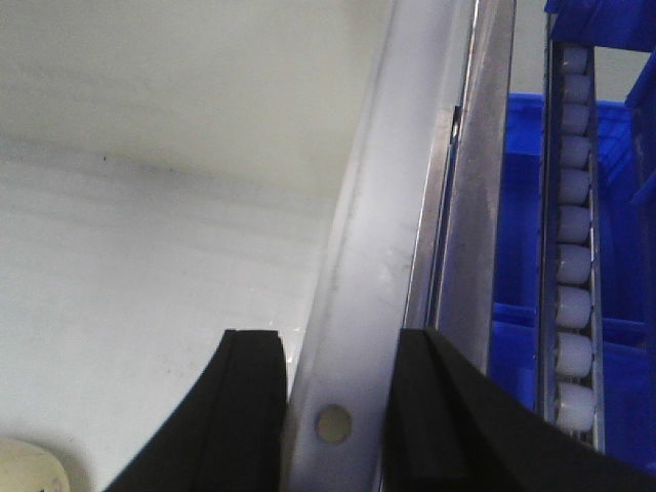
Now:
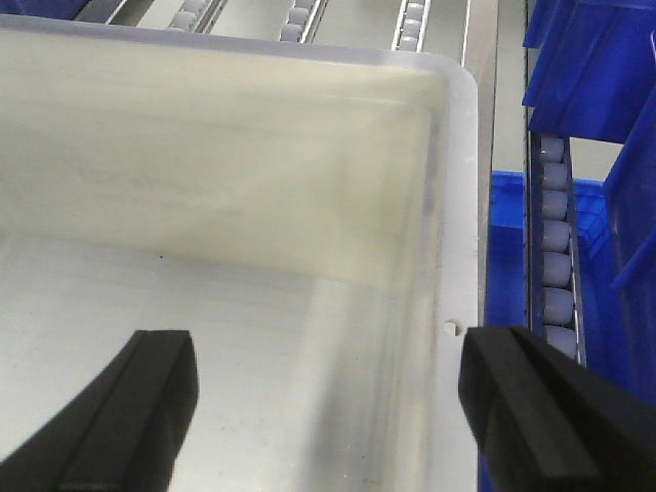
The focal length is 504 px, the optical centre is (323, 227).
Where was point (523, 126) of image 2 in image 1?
[545, 36]
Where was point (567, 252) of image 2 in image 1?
[586, 168]
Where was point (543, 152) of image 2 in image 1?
[565, 63]
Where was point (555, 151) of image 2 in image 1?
[577, 62]
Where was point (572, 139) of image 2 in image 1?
[597, 49]
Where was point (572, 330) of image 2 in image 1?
[587, 248]
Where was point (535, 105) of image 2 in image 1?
[558, 11]
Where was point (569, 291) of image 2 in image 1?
[586, 209]
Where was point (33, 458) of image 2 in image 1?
on the gripper
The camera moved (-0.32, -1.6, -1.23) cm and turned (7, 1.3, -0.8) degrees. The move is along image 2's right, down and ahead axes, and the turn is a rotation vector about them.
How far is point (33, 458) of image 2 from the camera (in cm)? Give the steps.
In image 1: it moves with the camera, so can't triangulate
Estimated depth ≈ 7.2 cm
